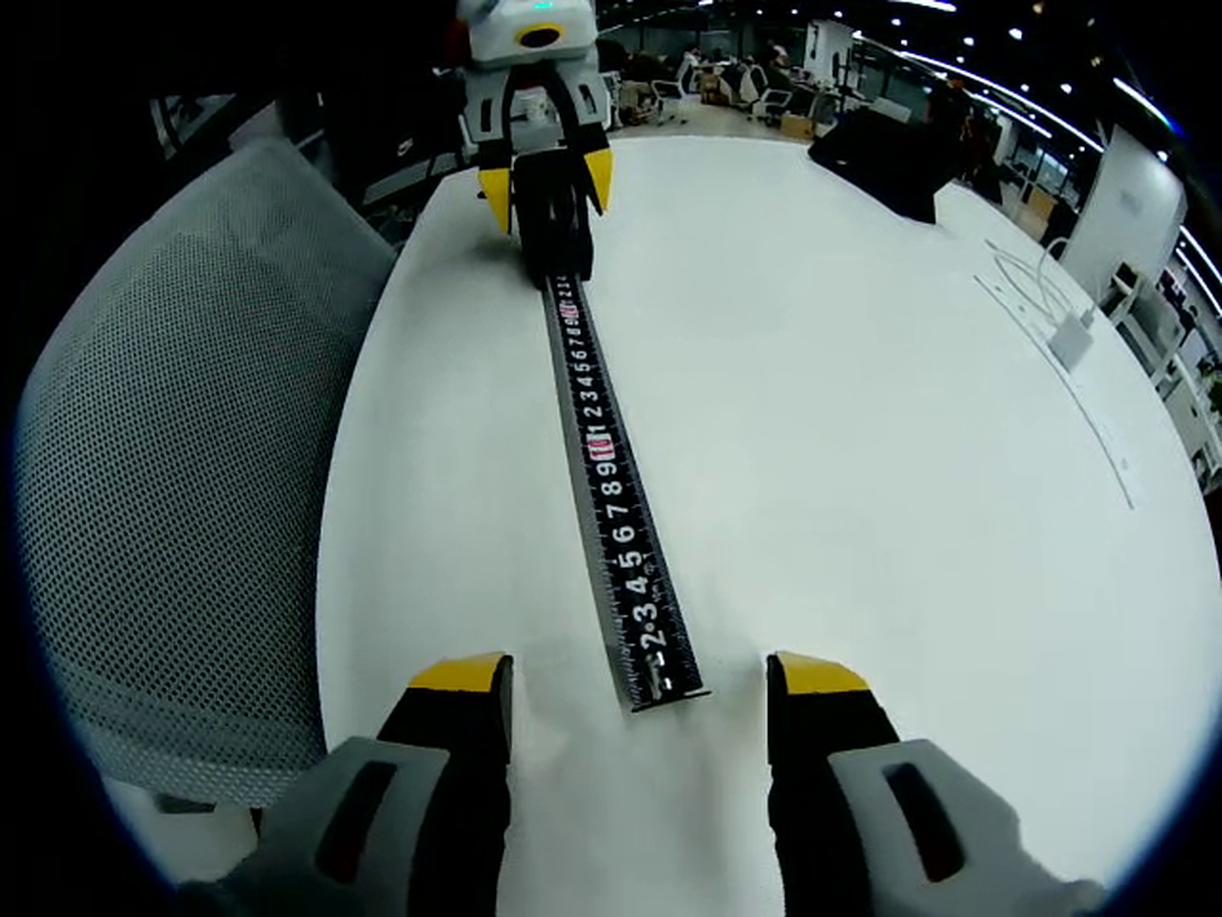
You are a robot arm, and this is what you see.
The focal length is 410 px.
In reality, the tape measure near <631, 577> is 2.7 cm wide.
